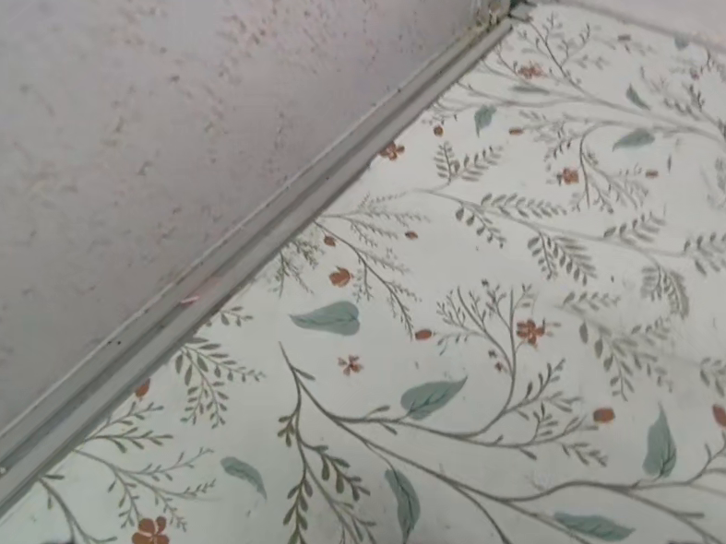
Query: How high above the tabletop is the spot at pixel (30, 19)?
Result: 0.124 metres
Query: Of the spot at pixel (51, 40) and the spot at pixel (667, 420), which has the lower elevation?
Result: The spot at pixel (667, 420)
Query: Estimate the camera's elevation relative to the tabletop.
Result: 0.247 metres
